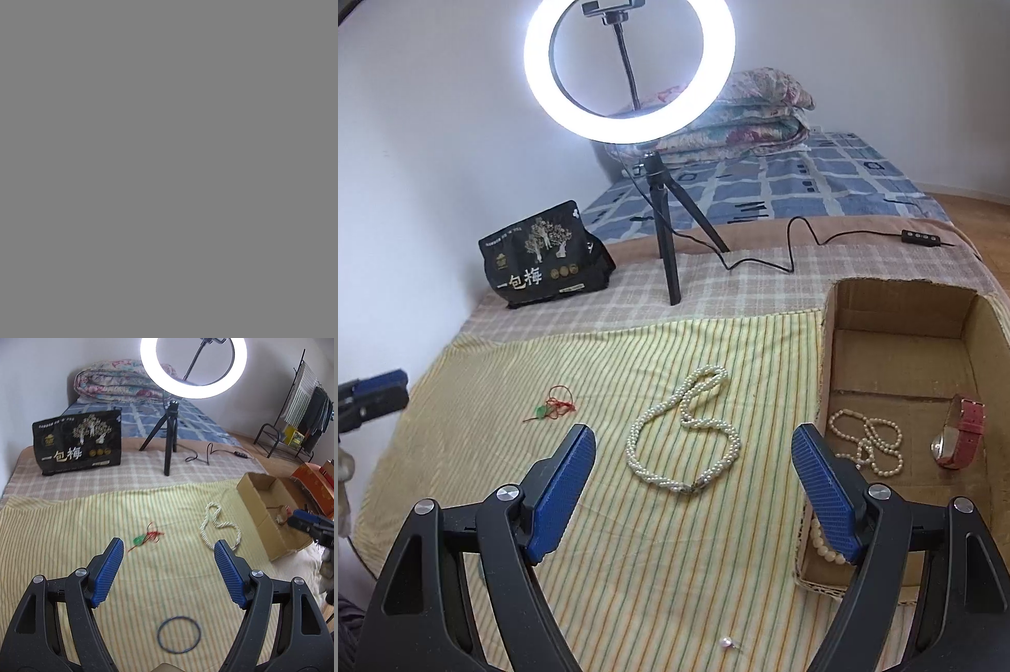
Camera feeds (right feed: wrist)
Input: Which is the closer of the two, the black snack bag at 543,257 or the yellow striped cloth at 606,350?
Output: The yellow striped cloth
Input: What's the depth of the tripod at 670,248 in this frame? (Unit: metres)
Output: 0.414 m
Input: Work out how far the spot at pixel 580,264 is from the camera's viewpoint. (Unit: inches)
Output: 18.9 in
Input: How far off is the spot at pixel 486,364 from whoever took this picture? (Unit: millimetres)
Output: 443 mm
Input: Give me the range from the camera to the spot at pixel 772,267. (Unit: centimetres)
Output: 41.7 cm
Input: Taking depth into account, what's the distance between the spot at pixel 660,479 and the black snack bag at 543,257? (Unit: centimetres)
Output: 40.6 cm
